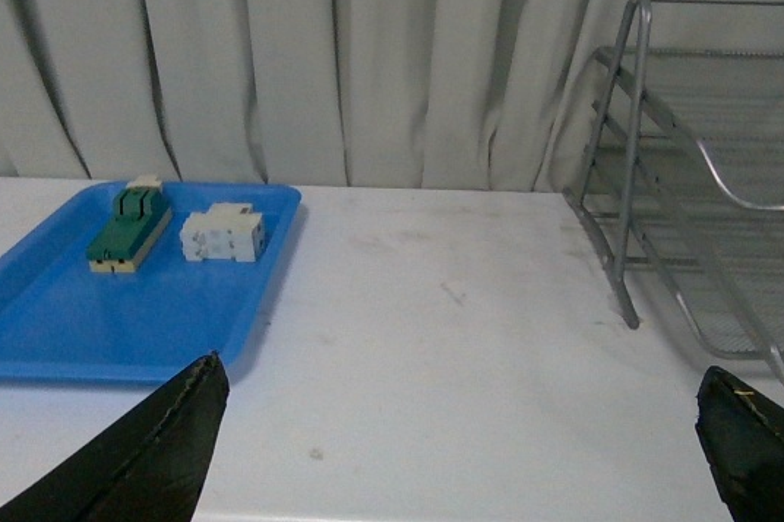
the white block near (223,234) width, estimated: 0.083 meters
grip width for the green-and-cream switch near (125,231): 0.056 meters
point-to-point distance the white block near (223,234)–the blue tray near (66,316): 0.159 meters
